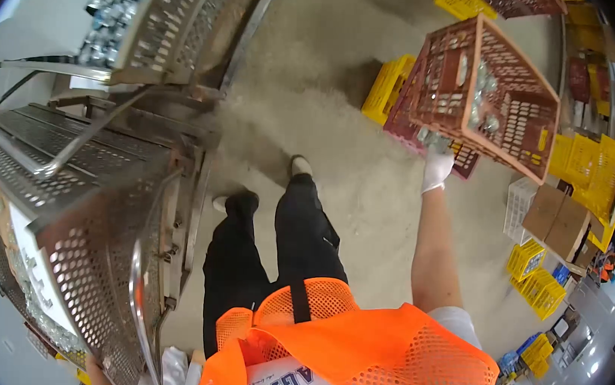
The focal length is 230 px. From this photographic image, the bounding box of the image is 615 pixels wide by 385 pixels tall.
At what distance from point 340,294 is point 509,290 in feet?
9.677

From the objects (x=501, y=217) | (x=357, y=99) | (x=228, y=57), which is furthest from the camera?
(x=501, y=217)

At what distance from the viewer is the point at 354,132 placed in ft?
3.560

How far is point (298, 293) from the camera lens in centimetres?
41.9

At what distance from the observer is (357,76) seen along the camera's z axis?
1.000 meters

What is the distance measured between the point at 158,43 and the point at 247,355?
53.7 cm

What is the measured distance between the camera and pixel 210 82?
2.876 feet

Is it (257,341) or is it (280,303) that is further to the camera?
(280,303)

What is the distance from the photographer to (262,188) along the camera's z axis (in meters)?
1.155

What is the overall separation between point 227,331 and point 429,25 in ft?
5.449

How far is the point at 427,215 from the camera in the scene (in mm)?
410

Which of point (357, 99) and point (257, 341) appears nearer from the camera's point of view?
point (257, 341)

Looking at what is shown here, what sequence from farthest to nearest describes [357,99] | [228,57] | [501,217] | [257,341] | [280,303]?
[501,217], [357,99], [228,57], [280,303], [257,341]

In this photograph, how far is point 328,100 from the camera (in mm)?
1043

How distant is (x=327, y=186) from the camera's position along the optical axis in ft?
3.897

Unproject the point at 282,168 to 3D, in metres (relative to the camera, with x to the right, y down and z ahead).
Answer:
(-0.122, -0.117, 1.141)

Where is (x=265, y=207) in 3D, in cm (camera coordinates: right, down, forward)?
(-21.5, 7.9, 118.9)

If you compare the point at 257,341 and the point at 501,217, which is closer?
the point at 257,341

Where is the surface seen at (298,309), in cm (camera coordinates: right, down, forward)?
(-1.5, 21.5, 38.7)

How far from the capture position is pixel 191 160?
64.6 cm

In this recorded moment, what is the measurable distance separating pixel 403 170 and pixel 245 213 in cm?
81.4

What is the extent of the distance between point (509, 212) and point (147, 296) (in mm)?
2327

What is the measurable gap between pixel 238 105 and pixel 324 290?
3.032 feet
